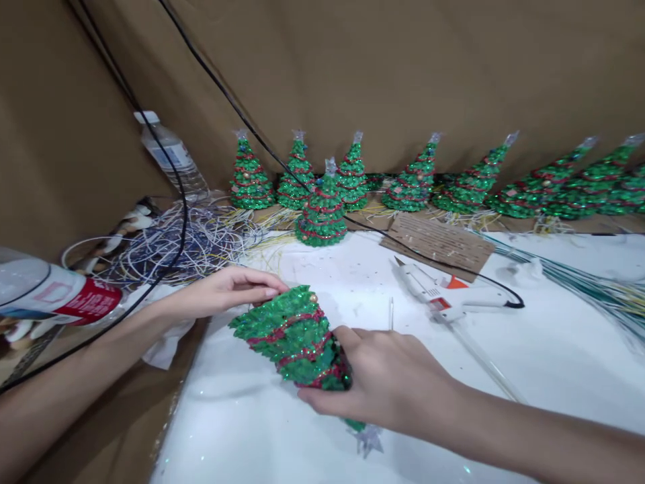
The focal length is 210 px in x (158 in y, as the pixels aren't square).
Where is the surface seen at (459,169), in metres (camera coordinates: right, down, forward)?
(0.308, -0.216, 0.484)

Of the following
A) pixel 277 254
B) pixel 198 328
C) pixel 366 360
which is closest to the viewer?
pixel 366 360

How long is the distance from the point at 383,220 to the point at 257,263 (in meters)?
0.28

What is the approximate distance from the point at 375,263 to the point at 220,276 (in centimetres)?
24.9

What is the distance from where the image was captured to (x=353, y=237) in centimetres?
42.0

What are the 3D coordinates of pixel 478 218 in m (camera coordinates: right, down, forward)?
(0.336, -0.069, 0.466)

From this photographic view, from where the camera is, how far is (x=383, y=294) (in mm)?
319

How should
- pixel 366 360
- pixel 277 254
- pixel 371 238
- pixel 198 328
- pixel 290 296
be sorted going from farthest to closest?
pixel 371 238 > pixel 277 254 > pixel 198 328 > pixel 290 296 > pixel 366 360

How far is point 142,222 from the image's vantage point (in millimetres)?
393

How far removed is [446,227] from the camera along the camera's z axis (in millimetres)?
414

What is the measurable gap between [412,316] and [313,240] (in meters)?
0.21

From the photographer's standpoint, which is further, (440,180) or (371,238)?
(440,180)

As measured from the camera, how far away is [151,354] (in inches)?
9.28

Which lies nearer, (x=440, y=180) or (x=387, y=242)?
(x=387, y=242)

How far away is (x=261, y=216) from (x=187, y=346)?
1.025ft

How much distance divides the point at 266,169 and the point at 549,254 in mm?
608

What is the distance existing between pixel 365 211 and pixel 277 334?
0.38 metres

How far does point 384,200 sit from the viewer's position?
19.48 inches

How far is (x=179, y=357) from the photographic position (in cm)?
23.8

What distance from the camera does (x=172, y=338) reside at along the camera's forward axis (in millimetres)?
233

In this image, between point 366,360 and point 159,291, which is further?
point 159,291

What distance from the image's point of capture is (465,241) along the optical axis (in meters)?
0.39

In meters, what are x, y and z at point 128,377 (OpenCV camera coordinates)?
(-0.208, 0.193, 0.220)
